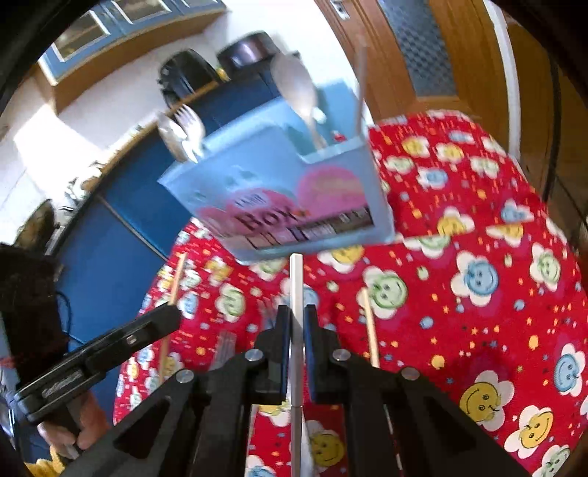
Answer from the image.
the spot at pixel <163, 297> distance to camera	308 mm
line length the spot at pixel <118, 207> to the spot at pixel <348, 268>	629 mm
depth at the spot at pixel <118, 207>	477 mm
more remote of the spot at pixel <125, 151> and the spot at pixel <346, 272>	the spot at pixel <125, 151>
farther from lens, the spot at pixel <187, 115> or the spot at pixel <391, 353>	the spot at pixel <187, 115>
